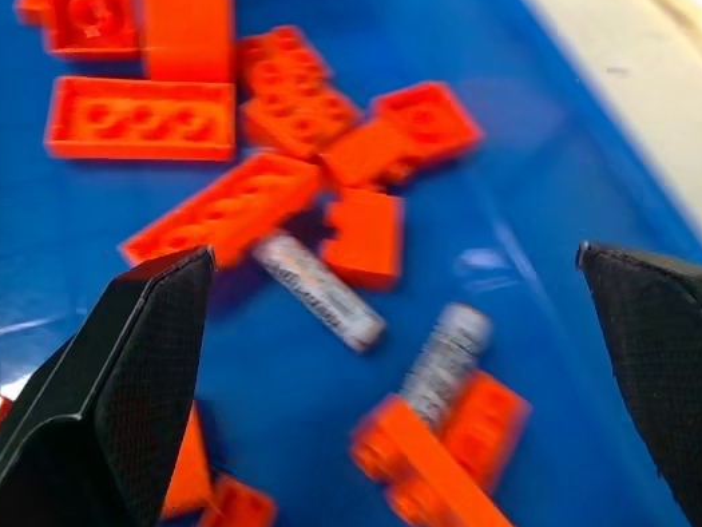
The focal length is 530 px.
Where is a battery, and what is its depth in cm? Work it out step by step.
Pixel: (282, 254)
Opposite edges: (265, 239), (374, 341)
Size in the image = sqrt((374 - 265)^2 + (341 - 239)^2) = 149 px
Physical size: about 4.8 cm
Distance from the camera = focal length * physical size / size in the image = 530 * 4.8 / 149 = 17.1 cm
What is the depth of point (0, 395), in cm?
13.8
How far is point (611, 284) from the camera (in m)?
0.091
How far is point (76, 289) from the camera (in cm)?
16.4
